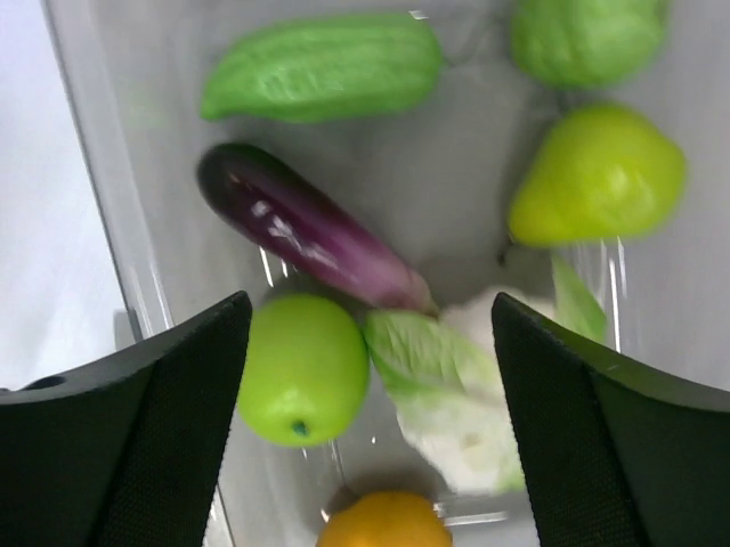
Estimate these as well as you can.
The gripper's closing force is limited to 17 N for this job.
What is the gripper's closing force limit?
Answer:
17 N
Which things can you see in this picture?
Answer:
Eggplant, green apple, pear, cauliflower-like vegetable, ridged green vegetable, another rounded green item, orange item, clear bin, two black gripper fingers
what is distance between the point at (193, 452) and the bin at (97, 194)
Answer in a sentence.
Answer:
It's about 9 inches.
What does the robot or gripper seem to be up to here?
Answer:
Picking up or sorting produce
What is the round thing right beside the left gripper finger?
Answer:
A green apple
